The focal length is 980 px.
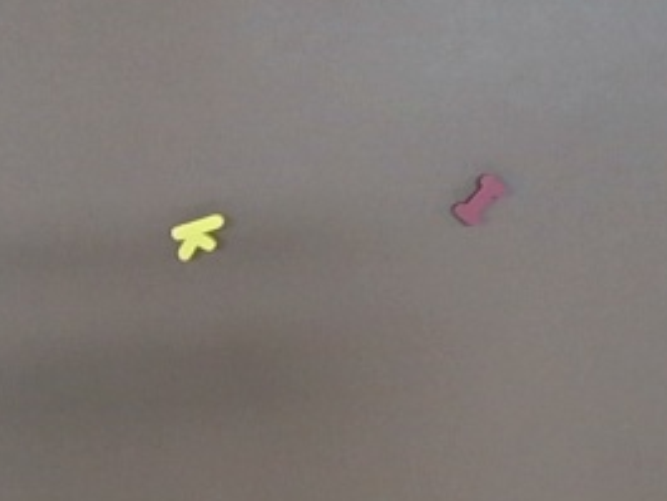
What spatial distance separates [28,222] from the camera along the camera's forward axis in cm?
62.0

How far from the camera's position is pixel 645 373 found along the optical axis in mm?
612

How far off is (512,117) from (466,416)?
0.190 meters

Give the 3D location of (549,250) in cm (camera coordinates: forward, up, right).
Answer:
(60.3, 0.1, 13.2)

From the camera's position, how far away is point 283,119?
599 mm

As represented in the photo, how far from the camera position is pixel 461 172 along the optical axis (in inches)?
23.54

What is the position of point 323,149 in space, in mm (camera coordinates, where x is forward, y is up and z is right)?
(601, 63, -6)

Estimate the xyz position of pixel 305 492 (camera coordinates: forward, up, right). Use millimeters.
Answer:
(639, -155, -18)

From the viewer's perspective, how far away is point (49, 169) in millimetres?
613

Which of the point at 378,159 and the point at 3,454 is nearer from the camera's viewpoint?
the point at 378,159

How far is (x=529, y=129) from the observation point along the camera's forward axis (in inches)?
23.26

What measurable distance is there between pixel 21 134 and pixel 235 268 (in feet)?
0.526

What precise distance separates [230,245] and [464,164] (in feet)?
0.506

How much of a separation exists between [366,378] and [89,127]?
236mm

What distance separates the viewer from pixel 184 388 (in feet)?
2.075

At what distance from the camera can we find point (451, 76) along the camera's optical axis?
1.930 feet

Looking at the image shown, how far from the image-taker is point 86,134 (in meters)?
0.608

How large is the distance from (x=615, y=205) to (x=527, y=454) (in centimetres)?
16.6

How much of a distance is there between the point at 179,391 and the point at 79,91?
0.202 m
